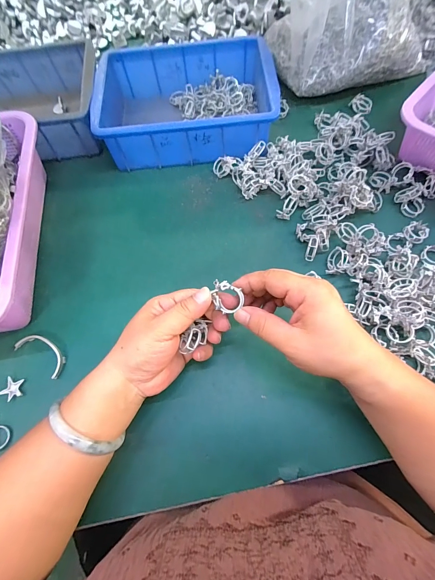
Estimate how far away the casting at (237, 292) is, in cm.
24.6
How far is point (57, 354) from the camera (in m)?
0.311
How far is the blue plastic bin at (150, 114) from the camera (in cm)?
41.6
